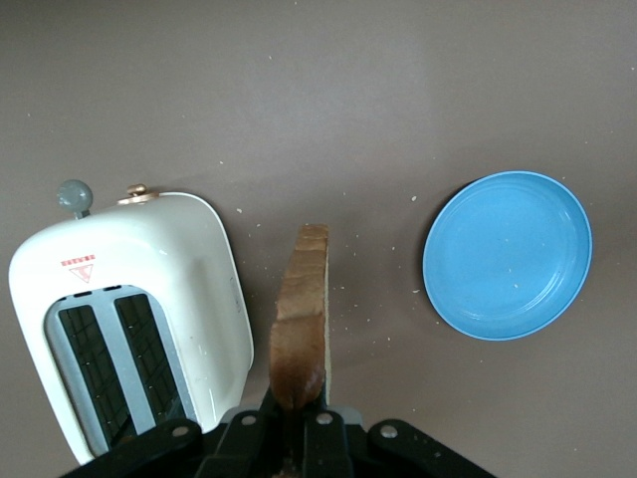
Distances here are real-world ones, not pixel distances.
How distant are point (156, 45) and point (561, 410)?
65.8 cm

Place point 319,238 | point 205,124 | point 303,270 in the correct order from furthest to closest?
point 205,124, point 319,238, point 303,270

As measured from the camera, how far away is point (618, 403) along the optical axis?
51.3 cm

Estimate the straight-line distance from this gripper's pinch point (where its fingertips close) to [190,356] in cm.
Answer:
15.2

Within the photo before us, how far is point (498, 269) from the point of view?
0.46 m

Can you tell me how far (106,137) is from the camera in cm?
40.2

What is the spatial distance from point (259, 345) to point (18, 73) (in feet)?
1.25

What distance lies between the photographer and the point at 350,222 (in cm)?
43.8

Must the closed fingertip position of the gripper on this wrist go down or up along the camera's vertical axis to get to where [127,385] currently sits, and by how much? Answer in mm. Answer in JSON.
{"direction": "down", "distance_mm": 47}

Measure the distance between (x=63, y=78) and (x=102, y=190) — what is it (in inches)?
4.58

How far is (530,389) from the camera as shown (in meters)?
0.50

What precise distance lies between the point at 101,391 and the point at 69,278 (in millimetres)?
108

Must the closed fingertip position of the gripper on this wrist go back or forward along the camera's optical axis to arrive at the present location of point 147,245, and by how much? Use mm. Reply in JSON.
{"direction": "forward", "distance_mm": 106}

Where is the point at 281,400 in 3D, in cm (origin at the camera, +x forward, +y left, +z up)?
(12.8, 1.4, -5.2)

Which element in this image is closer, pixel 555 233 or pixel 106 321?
pixel 106 321

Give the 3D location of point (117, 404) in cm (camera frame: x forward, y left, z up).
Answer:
(33.1, 17.7, -14.0)

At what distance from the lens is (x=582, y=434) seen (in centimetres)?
52.0

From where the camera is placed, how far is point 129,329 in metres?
0.30

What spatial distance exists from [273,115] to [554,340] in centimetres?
44.2

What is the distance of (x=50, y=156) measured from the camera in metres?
0.40

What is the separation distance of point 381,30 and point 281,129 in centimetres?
14.6

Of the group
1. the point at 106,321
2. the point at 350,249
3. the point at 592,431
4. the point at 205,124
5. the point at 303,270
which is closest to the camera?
the point at 303,270

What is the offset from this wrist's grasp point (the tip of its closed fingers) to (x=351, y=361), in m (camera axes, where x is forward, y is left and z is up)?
(0.311, -0.047, -0.084)

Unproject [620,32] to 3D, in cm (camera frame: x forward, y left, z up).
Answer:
(41.3, -32.1, 22.7)

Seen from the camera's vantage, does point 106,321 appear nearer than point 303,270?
No

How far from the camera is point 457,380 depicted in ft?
1.61
